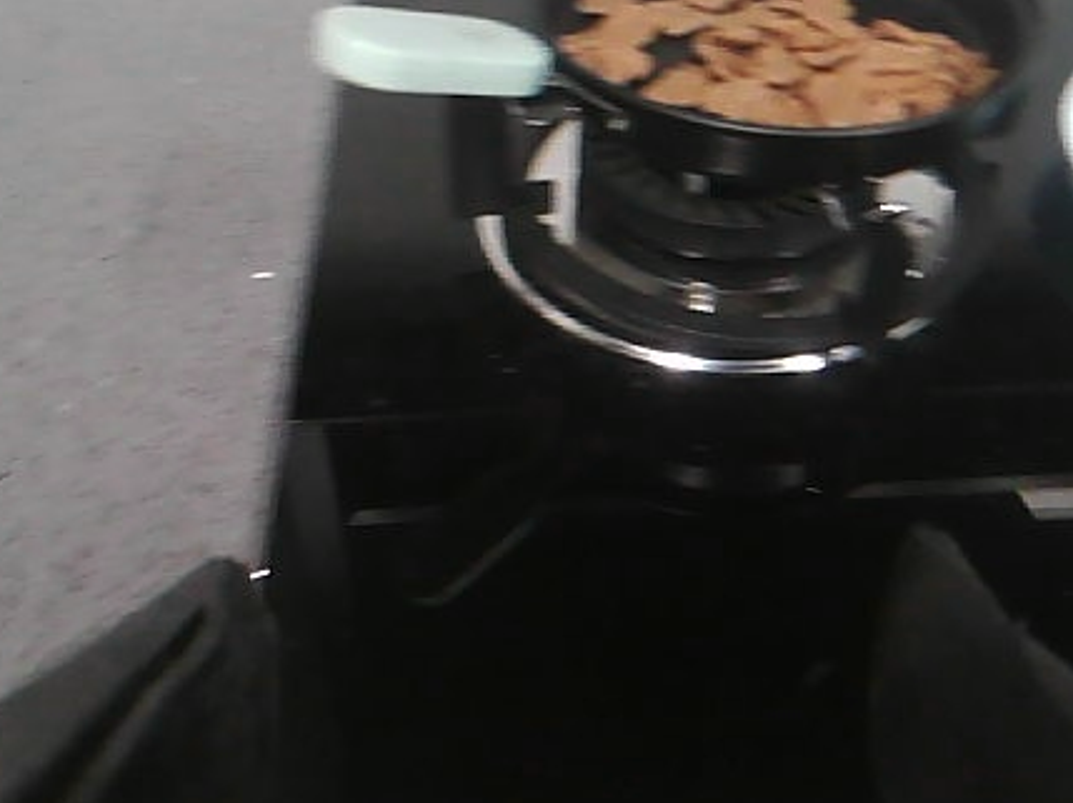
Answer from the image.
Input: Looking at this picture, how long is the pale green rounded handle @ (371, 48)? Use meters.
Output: About 0.065 meters, I think.
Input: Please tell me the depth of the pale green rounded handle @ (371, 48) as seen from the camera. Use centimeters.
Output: Roughly 29.7 centimeters from the viewpoint.
